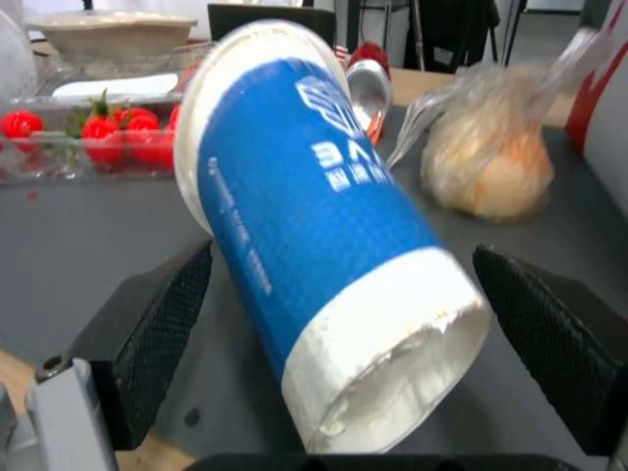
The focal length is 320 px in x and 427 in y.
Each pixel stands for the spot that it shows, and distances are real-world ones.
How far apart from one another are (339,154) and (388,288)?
0.145 ft

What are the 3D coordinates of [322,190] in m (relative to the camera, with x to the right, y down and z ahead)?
(0.003, -0.011, 0.103)

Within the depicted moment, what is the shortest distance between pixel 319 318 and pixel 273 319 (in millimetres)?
17

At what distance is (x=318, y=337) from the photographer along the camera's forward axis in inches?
3.38

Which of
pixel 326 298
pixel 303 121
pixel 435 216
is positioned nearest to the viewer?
pixel 326 298

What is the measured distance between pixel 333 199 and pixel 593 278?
20.8 centimetres

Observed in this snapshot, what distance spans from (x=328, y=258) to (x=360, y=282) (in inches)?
0.42

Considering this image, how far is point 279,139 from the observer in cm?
11.7

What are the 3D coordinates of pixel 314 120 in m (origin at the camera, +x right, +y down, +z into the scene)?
(0.000, -0.033, 0.121)

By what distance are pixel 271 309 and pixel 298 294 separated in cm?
1.1

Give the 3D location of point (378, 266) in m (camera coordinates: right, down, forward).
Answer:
(0.018, 0.007, 0.089)

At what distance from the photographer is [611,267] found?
21.1cm

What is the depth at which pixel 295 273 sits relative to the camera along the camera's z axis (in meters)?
0.094

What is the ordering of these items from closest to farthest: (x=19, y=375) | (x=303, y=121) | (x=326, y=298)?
(x=326, y=298) → (x=303, y=121) → (x=19, y=375)

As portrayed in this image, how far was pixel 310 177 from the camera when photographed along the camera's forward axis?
106 millimetres

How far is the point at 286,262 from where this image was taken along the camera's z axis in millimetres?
97

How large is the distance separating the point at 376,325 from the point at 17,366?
0.661ft

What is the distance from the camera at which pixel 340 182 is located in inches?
4.13

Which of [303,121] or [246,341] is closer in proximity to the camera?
[303,121]

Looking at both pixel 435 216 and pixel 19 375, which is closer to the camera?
pixel 19 375

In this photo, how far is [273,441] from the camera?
149 millimetres

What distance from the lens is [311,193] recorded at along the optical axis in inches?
4.04

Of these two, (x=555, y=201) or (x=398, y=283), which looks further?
(x=555, y=201)
